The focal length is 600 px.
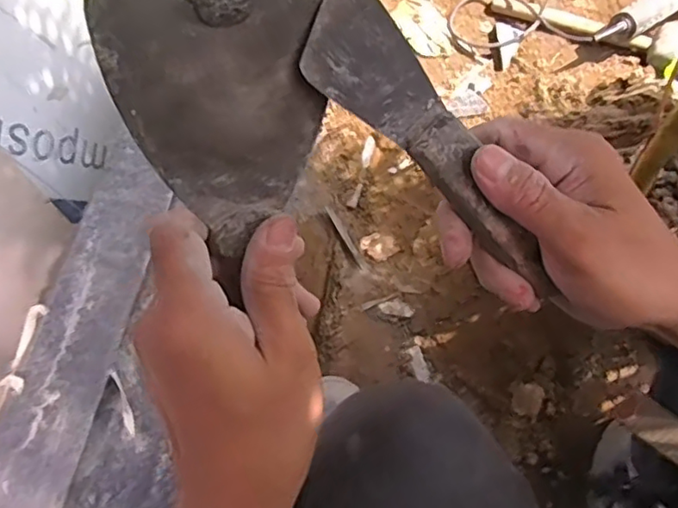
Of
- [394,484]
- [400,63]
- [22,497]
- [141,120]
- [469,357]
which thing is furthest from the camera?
[469,357]

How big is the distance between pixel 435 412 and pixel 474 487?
0.135 ft

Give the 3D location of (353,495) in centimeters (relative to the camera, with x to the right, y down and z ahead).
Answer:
(0.9, 12.0, 31.4)

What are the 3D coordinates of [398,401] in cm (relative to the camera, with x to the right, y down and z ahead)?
(3.3, 7.7, 32.2)

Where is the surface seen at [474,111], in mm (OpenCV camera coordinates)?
(216, -226, 925)

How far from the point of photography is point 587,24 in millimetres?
974

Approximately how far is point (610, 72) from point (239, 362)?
2.824 ft

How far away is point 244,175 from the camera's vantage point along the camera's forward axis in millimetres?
259

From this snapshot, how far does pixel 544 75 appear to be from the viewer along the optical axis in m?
0.935

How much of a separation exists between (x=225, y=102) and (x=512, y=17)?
910 millimetres

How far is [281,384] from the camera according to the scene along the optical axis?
0.808ft

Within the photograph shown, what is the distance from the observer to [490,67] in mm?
994

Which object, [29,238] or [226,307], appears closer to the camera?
[226,307]

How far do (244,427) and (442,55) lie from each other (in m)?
0.889

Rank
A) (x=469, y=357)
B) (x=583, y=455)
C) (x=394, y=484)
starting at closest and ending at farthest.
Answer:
(x=394, y=484), (x=583, y=455), (x=469, y=357)

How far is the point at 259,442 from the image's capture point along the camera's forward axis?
0.791 feet

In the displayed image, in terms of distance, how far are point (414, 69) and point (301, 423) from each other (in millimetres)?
156

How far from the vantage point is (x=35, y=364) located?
68.4 cm

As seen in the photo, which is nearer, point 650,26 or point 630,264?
point 630,264

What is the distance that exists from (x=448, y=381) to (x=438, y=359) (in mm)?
33

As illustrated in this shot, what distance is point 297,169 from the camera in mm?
270

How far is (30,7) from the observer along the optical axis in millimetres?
873

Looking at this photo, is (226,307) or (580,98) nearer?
(226,307)
